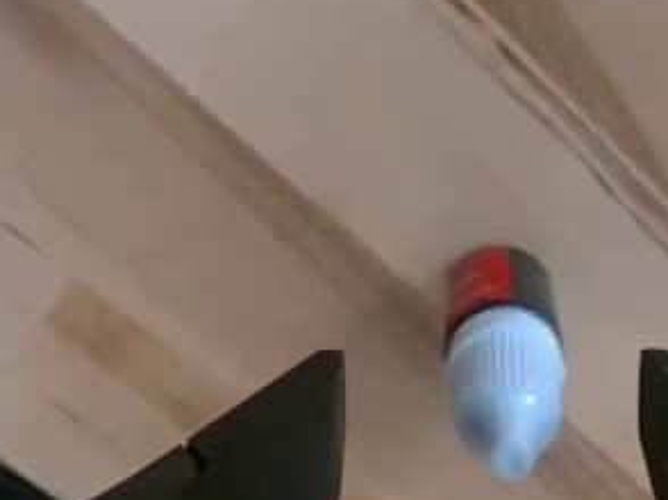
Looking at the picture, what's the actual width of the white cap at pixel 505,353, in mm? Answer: Roughly 15 millimeters
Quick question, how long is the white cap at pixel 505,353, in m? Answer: Roughly 0.023 meters
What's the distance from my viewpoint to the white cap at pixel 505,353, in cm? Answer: Roughly 10.1 centimeters
